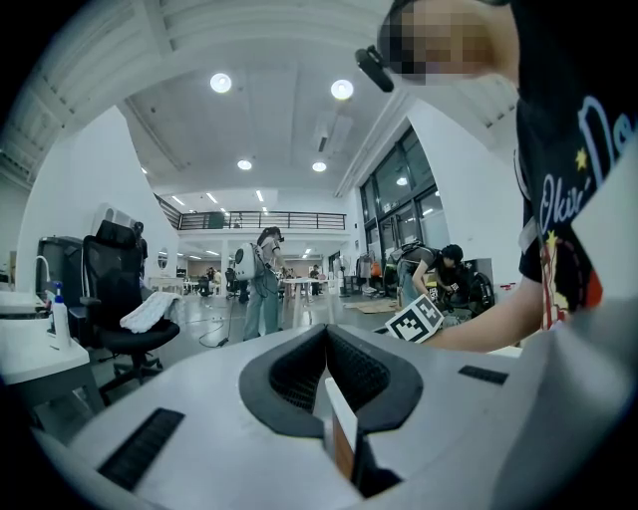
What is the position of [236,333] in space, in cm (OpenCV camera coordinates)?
(-122.2, 116.2, 185.3)

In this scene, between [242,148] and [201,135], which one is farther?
[242,148]

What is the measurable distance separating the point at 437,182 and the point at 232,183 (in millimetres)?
7614

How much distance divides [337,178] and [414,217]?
168.34 inches

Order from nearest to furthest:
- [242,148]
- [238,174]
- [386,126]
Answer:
[386,126], [242,148], [238,174]

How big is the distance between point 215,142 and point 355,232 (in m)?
6.409

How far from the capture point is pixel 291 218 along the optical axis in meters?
6.306

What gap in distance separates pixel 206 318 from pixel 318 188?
643.3 centimetres

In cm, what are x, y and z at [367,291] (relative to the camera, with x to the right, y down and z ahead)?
(161.7, 135.4, 507.5)

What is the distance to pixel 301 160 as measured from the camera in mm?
5663

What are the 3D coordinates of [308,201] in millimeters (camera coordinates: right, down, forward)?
(-587, -2352, 6637)

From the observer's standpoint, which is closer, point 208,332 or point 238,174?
point 208,332

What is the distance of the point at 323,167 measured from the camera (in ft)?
17.492

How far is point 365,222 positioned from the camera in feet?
18.925

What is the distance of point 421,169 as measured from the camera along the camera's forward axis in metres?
3.091

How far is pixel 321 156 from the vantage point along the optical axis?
5.425m

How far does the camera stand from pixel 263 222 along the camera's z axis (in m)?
6.126

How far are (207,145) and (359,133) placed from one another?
17.887 ft

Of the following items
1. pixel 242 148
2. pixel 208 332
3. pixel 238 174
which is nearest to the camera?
pixel 208 332

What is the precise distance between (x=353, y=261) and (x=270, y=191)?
5.073m

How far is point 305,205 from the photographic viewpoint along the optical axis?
21.590ft

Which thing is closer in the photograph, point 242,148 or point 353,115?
point 353,115

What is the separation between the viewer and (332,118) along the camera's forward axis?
3482 millimetres
